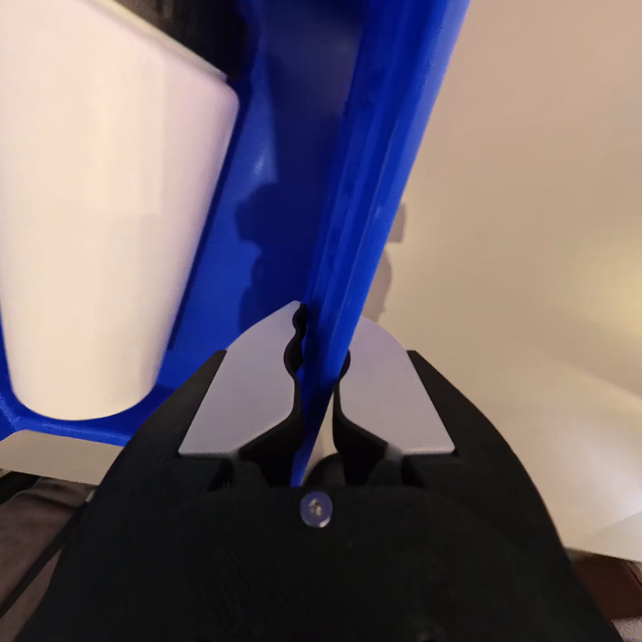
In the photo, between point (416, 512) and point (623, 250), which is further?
point (623, 250)

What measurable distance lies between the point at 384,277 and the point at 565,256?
0.349ft

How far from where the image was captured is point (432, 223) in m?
0.15

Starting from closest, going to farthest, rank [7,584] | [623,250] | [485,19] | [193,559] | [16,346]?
[193,559], [485,19], [16,346], [623,250], [7,584]

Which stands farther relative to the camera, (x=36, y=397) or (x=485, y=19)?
(x=36, y=397)

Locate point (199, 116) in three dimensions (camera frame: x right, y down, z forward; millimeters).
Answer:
(-44, -73, 97)

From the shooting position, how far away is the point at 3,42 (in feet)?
0.24

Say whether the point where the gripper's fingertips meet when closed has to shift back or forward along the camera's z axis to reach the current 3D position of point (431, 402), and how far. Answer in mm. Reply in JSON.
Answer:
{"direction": "back", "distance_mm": 69}

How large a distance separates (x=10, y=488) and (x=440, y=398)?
33.93 inches

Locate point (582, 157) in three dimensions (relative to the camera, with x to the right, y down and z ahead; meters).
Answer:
(0.130, -0.081, 0.134)

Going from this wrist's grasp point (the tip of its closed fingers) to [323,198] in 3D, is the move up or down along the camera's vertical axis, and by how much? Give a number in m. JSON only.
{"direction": "up", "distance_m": 0.062}

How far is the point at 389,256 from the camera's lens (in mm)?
167

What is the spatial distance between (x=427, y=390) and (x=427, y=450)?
0.02 m

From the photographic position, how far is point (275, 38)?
118 mm

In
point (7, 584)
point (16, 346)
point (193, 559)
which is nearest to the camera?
point (193, 559)

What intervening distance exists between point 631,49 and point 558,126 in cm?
3.1

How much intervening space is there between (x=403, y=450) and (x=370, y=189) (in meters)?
0.07

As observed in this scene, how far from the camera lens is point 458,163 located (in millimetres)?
138

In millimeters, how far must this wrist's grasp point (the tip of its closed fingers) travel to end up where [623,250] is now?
181

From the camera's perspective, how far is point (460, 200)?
0.485ft

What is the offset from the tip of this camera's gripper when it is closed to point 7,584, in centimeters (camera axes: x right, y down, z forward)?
(-37.7, 32.5, 18.0)

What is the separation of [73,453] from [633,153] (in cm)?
53.4

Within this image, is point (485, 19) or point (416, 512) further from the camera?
point (485, 19)

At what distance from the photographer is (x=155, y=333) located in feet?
0.49

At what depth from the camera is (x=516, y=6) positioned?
0.354 ft

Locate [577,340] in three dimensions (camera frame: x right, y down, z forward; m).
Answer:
(0.183, 0.014, 0.192)

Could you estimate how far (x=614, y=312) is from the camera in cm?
17.8
